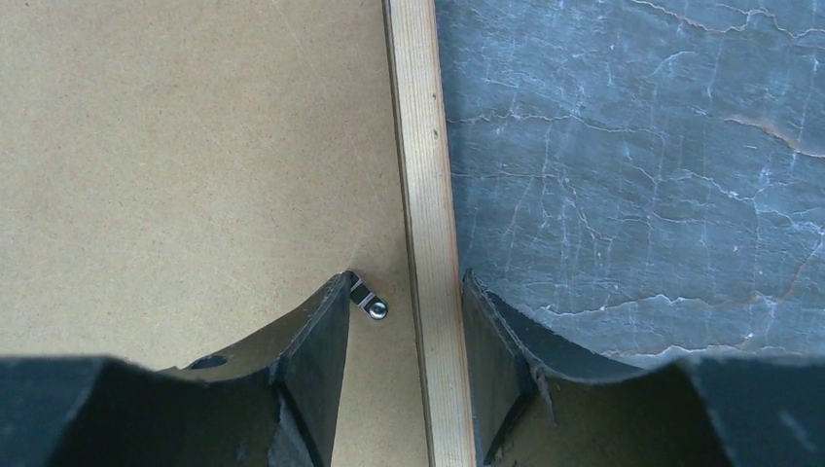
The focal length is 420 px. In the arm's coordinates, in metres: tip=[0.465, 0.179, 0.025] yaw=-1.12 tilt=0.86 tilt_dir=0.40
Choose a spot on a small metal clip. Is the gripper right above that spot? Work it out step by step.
Small metal clip: pixel (365, 299)
Where the gripper would land: (405, 282)
Offset right in the image ≈ -0.015 m
Offset up in the image ≈ -0.007 m
Image right, in the arm's axes = (cos(yaw), sin(yaw)) = (cos(-1.12), sin(-1.12)) = (0.436, -0.900)
Image up, in the arm's axes = (-sin(yaw), cos(yaw)) = (0.900, 0.436)
Move = offset right · image right + offset up · image up = -0.015 · (0.436, -0.900) + (-0.007) · (0.900, 0.436) = (-0.013, 0.010) m
New position = tip + move = (0.465, 0.179) + (-0.013, 0.010) = (0.452, 0.189) m
Length of the move = √((-0.013)² + 0.010²) = 0.016 m
Lined up (within 0.02 m)? 0.016 < 0.02, so yes
